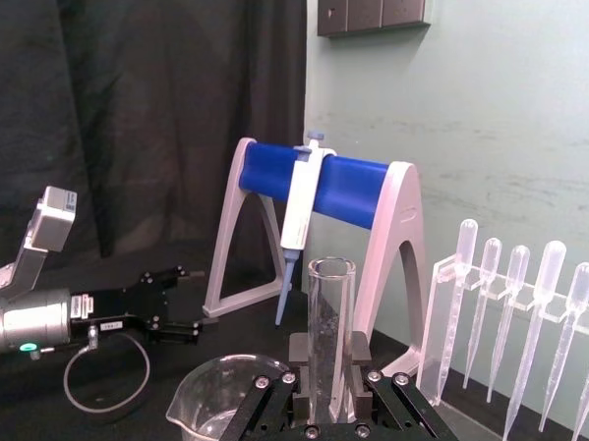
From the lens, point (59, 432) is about 40.2 cm away.
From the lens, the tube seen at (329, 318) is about 13.6 cm away.
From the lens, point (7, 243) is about 71.8 cm away.
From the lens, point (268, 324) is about 60.4 cm away.
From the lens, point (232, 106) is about 89.5 cm away.
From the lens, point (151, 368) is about 49.9 cm away.
